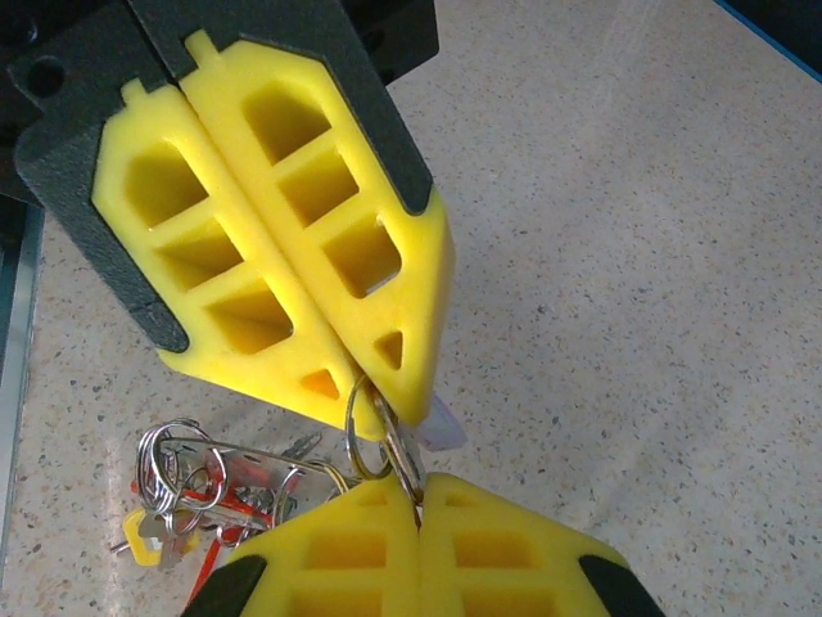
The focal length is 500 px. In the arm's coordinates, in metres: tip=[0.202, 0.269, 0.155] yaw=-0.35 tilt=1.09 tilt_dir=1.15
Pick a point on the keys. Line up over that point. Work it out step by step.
Keys: pixel (194, 489)
Going straight down, the gripper lands at: (420, 500)
Gap right in the picture ≈ -0.078 m
Gap up in the picture ≈ 0.035 m
Picture right, in the arm's axes = (cos(yaw), sin(yaw)) = (cos(-0.35), sin(-0.35)) = (0.939, -0.343)
Picture up, in the arm's axes = (-sin(yaw), cos(yaw)) = (0.343, 0.939)
Move = gap right × picture right + gap up × picture up = -0.078 × (0.939, -0.343) + 0.035 × (0.343, 0.939) = (-0.061, 0.060) m
New position = tip + move = (0.202, 0.269) + (-0.061, 0.060) = (0.141, 0.329) m
Distance to move = √((-0.061)² + 0.060²) = 0.086 m
Already lined up (within 0.02 m)? 0.086 ≥ 0.02, so no
